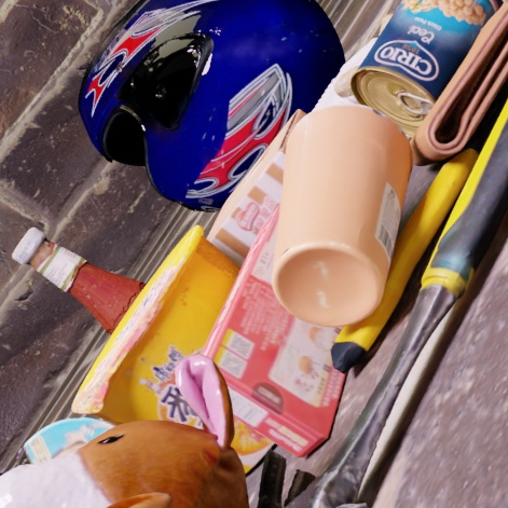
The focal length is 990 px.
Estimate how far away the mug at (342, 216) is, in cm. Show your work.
Opposite edges: (355, 104), (329, 327)
Real size across the line of sight ≈ 12.6 cm
Size in pixels = √((355 - 329)² + (327 - 104)²) = 225 px
Distance = focal length · real size / size in pixels = 990 · 12.6 / 225 = 55.4 cm
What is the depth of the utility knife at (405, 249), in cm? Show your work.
Opposite edges: (469, 150), (337, 371)
Real size across the line of sight ≈ 14.5 cm
Size in pixels = √((469 - 337)² + (371 - 150)²) = 257 px
Distance = focal length · real size / size in pixels = 990 · 14.5 / 257 = 55.9 cm
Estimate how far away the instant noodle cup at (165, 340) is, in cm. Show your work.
Opposite edges: (194, 225), (132, 421)
Real size across the line of sight ≈ 13.0 cm
Size in pixels = √((194 - 132)² + (421 - 225)²) = 206 px
Distance = focal length · real size / size in pixels = 990 · 13.0 / 206 = 62.5 cm
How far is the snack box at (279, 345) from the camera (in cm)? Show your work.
Opposite edges: (276, 211), (305, 456)
Real size across the line of sight ≈ 14.2 cm
Size in pixels = √((305 - 276)² + (456 - 211)²) = 247 px
Distance = focal length · real size / size in pixels = 990 · 14.2 / 247 = 56.9 cm
